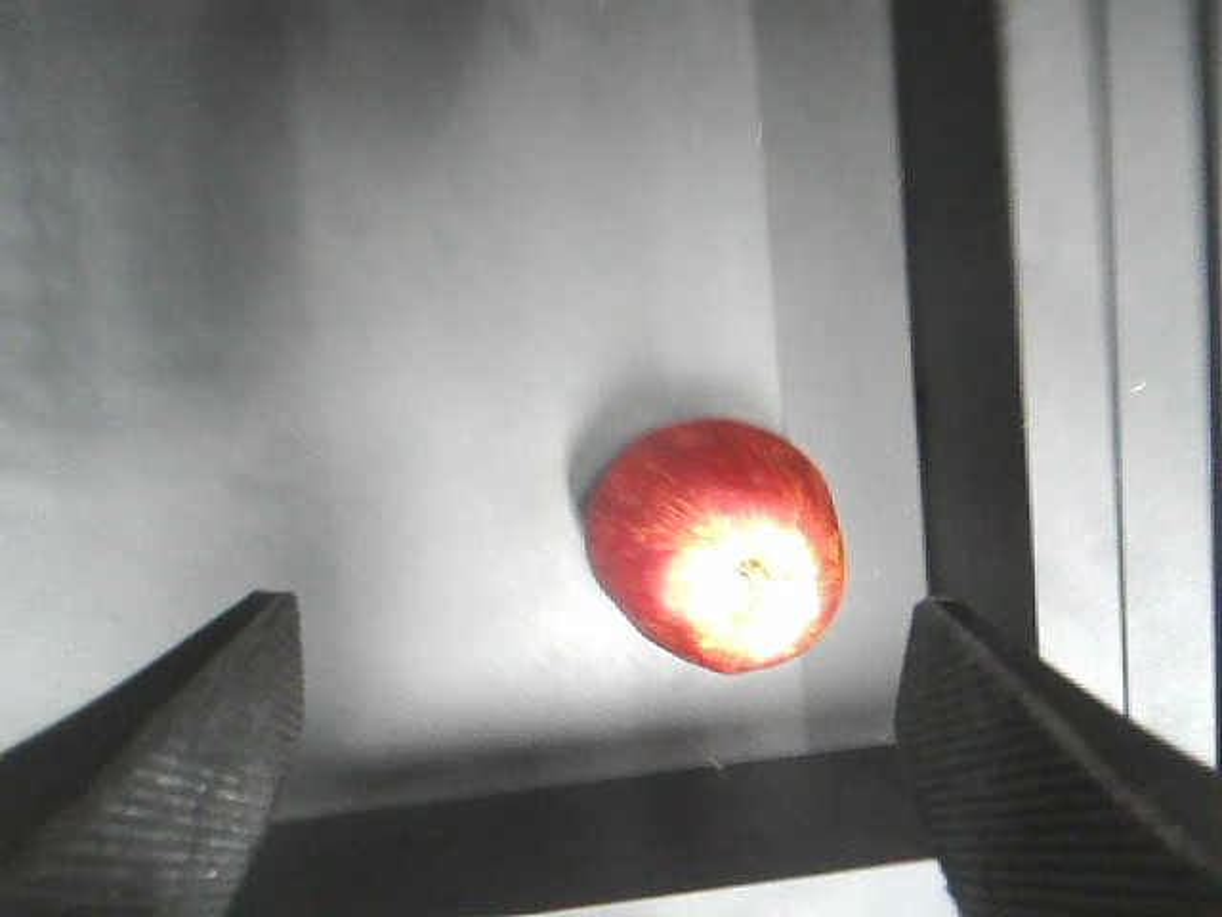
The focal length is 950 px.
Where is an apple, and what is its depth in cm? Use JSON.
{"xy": [715, 545], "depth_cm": 23.9}
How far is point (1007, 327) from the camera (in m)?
0.261
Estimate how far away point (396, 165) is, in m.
0.295
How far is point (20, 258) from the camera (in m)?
0.287
